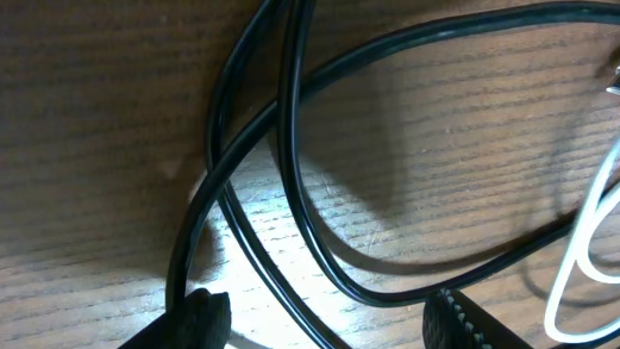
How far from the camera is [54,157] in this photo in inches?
3.35

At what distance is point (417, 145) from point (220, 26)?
5.8 centimetres

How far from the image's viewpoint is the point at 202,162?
93mm

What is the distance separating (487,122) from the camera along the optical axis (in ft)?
0.349

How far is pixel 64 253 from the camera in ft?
0.308

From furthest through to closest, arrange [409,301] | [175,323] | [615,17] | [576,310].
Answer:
[576,310], [409,301], [615,17], [175,323]

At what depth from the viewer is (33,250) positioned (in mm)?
92

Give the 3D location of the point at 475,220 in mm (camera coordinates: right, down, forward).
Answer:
(52, 15, 120)

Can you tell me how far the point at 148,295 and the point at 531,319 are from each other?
13.9cm

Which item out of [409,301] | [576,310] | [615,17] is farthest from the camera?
[576,310]

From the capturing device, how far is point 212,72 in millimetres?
85

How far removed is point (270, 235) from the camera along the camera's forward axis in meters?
0.105

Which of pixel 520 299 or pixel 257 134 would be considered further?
pixel 520 299

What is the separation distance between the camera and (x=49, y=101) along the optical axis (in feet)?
0.265

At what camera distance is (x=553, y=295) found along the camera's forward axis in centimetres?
14.1

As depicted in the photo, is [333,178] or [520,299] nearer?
[333,178]

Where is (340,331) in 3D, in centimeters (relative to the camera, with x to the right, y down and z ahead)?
(1.0, 5.1, 12.5)

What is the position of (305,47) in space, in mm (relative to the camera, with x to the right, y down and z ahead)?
(-1, -28, 85)

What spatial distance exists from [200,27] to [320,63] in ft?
0.089

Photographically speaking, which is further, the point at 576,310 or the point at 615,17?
the point at 576,310

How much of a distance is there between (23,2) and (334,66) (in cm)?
6.1

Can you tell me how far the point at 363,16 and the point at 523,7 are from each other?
4.2 cm
